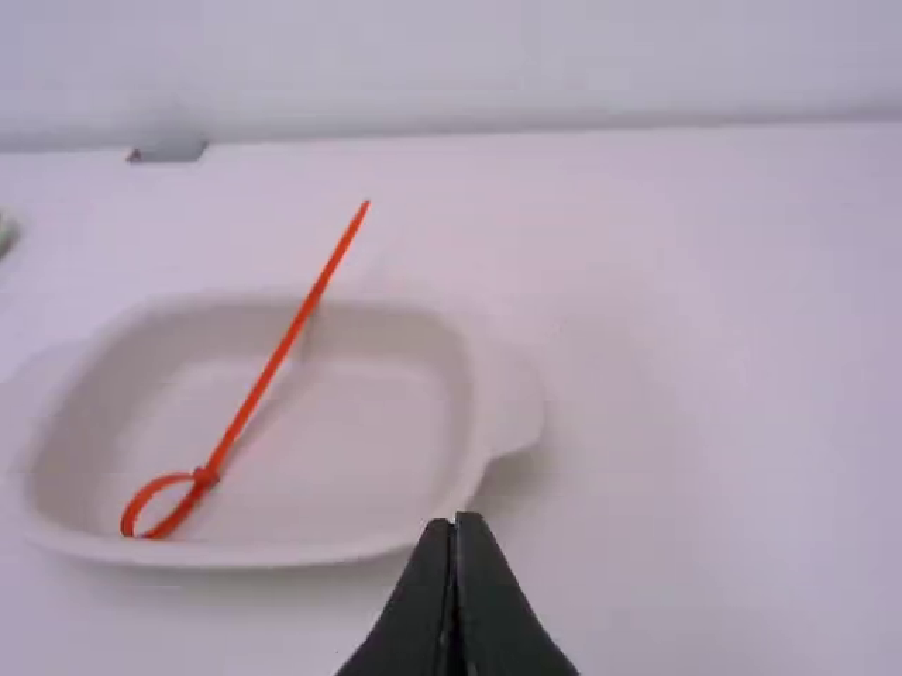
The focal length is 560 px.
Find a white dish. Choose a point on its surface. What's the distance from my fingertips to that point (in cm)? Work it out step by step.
Where the fingertips would meet: pixel (456, 546), depth ≈ 9.5 cm
White dish: pixel (384, 418), depth ≈ 27.6 cm
Ahead = object depth - fingertip depth = 27.6 - 9.5 = 18.1 cm
Right of the fingertips ≈ -3.5 cm
Down from the fingertips ≈ 0.2 cm
Total distance = sqrt(ahead^2 + right^2 + down^2) = sqrt(18.1^2 + (-3.5)^2 + 0.2^2) = 18.4 cm
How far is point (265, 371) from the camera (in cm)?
27.8
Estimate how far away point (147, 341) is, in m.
0.280
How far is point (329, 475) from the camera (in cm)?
25.4
